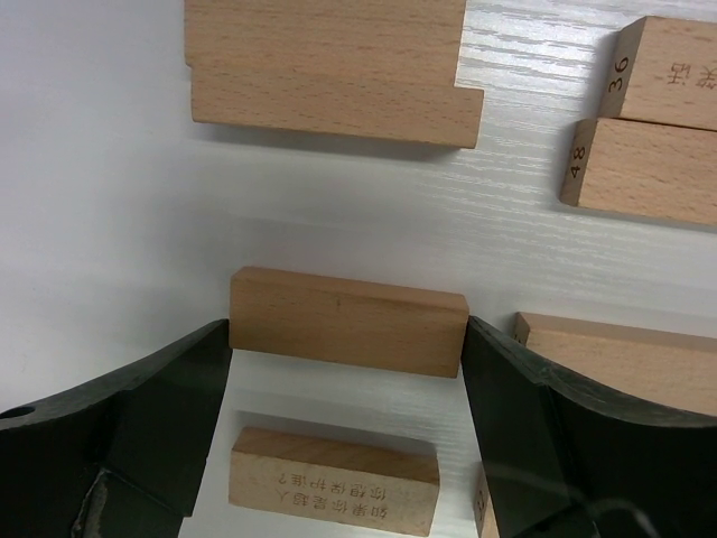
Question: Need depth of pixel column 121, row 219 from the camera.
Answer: 15.0 centimetres

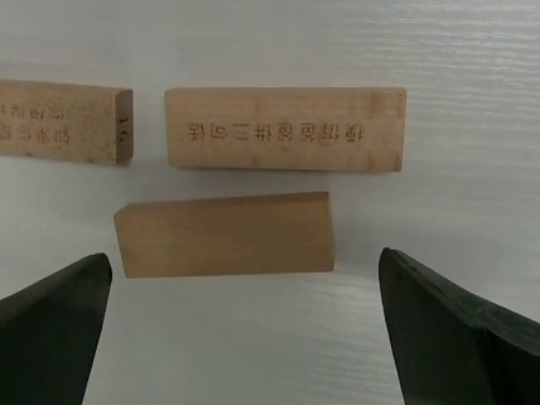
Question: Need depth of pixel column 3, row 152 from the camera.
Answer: 17.3 centimetres

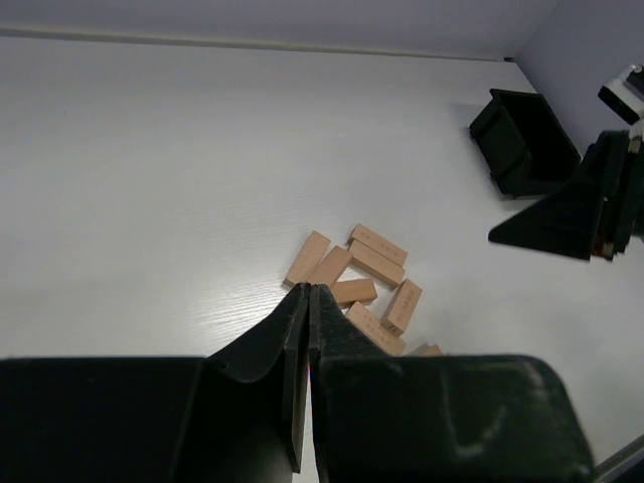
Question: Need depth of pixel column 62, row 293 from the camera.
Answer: 36.6 centimetres

